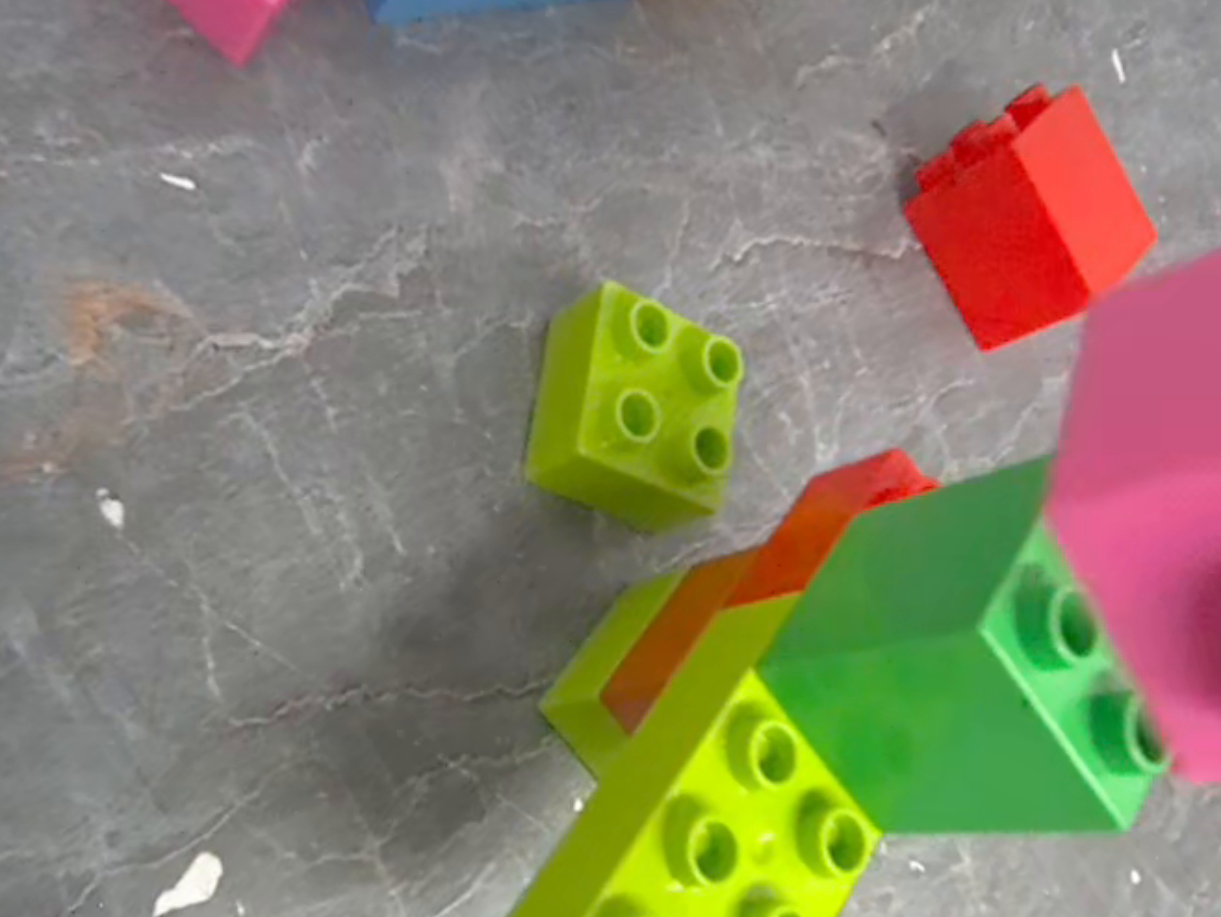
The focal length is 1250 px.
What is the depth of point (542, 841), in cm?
21.8
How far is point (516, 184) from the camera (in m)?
0.238
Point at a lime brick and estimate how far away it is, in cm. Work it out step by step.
Position in the image: (639, 392)
Edges: (538, 389), (733, 426)
Size in the image = √((733 − 538)² + (426 − 389)²) = 198 px
Actual size ≈ 3.5 cm
Depth = focal length × actual size / size in the image = 1250 × 3.5 / 198 = 22.1 cm
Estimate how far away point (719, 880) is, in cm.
16.0
